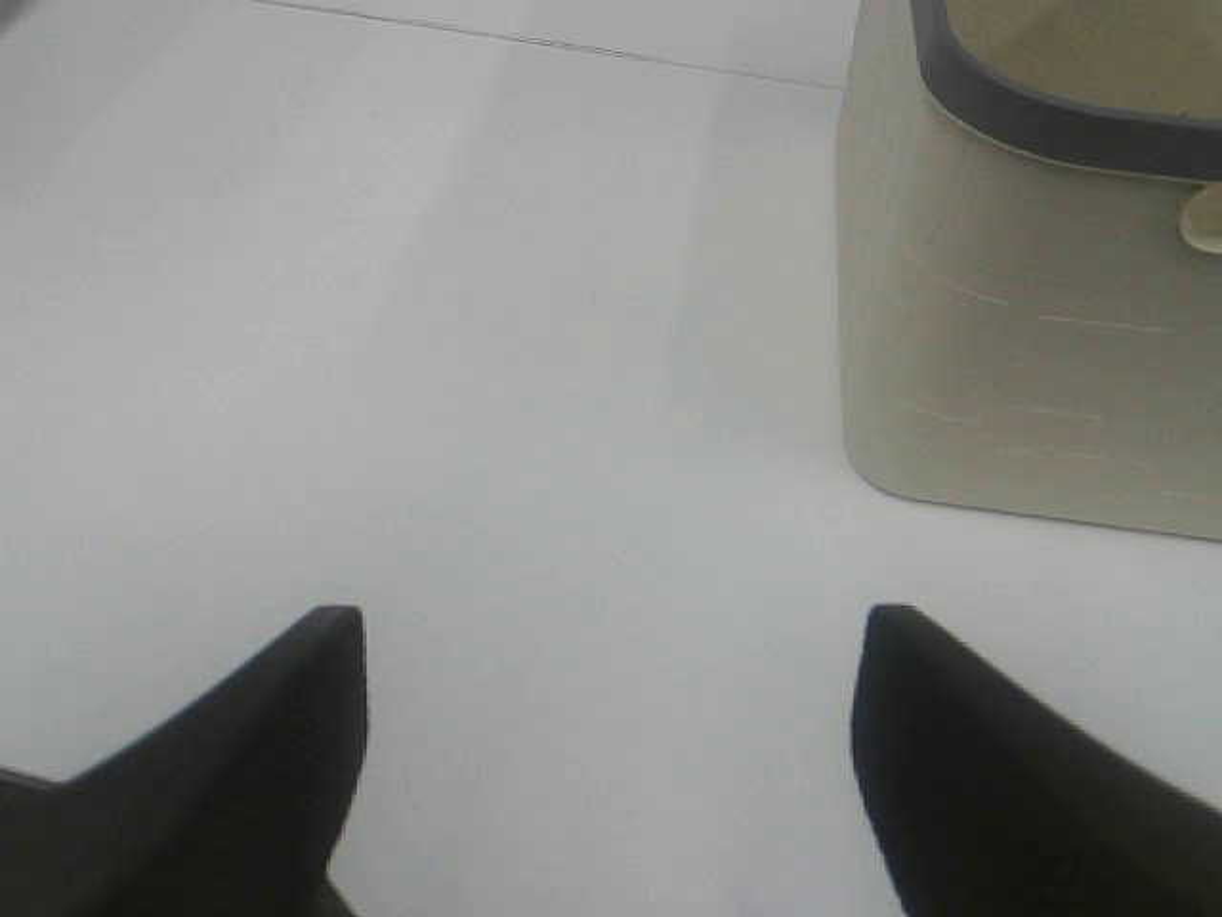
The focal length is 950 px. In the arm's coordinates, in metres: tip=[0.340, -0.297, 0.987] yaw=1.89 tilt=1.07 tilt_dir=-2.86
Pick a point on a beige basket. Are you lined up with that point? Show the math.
Beige basket: pixel (1030, 323)
Spot straight below the gripper: below the image
Error right in the image: about 0.161 m
Error up in the image: about 0.194 m
Image right, in the arm's axes = (cos(yaw), sin(yaw)) = (cos(1.89), sin(1.89)) = (-0.314, 0.949)
Image up, in the arm's axes = (-sin(yaw), cos(yaw)) = (-0.949, -0.314)
Move = error right * image right + error up * image up = 0.161 * (-0.314, 0.949) + 0.194 * (-0.949, -0.314) = (-0.235, 0.092) m
Goal = tip + move = (0.340, -0.297) + (-0.235, 0.092) = (0.105, -0.205) m
Distance to move = sqrt((-0.235)^2 + 0.092^2) = 0.252 m
Lined up (within 0.02 m)? 0.252 >= 0.02, so no
